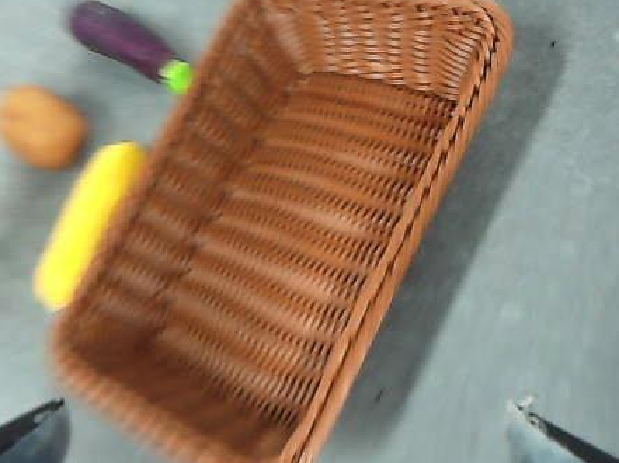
### side-to-side offset of the purple eggplant from fingertips
left 5.3 in

### how far is the yellow corn cob away from the gripper tips
roughly 13.6 in

### How far do I need to slide sideways to line up with the orange-brown potato?
left 7.6 in

### What distance is the brown wicker basket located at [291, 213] from the robot's fingertips?
roughly 11.5 in

### The orange-brown potato: still ahead of the fingertips after they advance 19 in in the direction they face?
no

